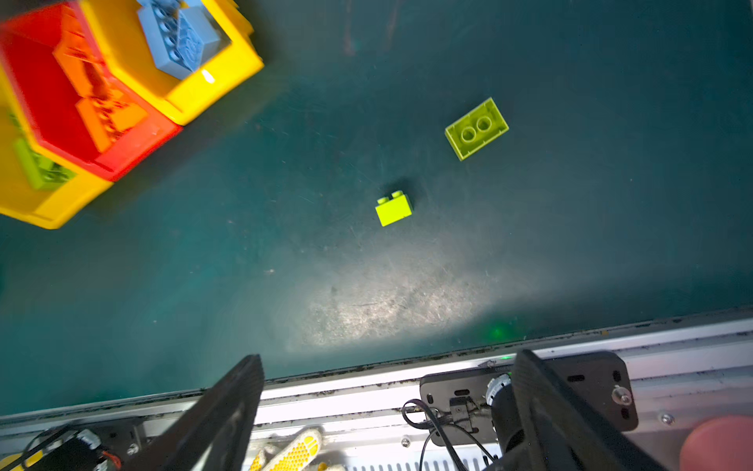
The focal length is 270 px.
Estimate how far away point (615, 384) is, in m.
0.254
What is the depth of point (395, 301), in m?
0.296
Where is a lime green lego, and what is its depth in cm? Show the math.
Pixel: (482, 125)
Opposite edges: (466, 114), (486, 144)
Span in pixels = √((486 − 466)² + (144 − 114)²) = 36 px
Actual span ≈ 3.3 cm
Distance from the camera = focal length × actual span / span in pixels = 270 × 3.3 / 36 = 24.8 cm
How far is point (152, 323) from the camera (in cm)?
36.1
